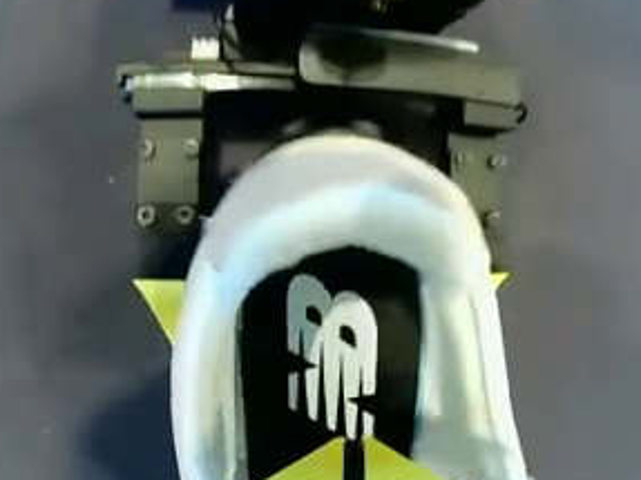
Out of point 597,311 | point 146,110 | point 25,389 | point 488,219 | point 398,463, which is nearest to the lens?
point 398,463

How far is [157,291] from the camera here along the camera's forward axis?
5.30 inches

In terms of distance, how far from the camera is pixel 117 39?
19.0 centimetres

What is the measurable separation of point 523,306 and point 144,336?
0.547 feet

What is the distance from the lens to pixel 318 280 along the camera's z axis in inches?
5.76

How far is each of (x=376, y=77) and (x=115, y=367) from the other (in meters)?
0.152

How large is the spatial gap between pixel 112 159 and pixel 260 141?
0.212 feet

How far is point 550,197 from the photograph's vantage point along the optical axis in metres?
0.203

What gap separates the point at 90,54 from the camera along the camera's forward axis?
189 mm

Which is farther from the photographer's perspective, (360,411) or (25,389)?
(25,389)

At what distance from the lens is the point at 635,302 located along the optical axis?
0.204 metres

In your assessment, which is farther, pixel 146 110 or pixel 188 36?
pixel 188 36

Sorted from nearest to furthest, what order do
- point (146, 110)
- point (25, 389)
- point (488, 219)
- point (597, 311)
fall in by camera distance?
point (146, 110)
point (488, 219)
point (25, 389)
point (597, 311)

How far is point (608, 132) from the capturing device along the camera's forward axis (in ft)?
0.687

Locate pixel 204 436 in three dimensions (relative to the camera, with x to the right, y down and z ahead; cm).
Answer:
(-2.9, 4.7, 10.4)

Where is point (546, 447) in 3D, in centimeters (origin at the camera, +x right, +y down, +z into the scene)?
(10.9, 10.1, 19.5)

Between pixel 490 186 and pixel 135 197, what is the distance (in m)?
0.140

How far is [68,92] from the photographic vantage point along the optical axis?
18.7 centimetres

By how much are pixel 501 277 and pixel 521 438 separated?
0.316 feet

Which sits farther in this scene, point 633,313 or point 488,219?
point 633,313

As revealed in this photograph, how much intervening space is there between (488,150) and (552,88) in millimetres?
90

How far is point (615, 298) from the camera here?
0.667 feet

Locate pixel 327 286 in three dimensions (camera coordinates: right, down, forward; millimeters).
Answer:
(2, 15, 146)
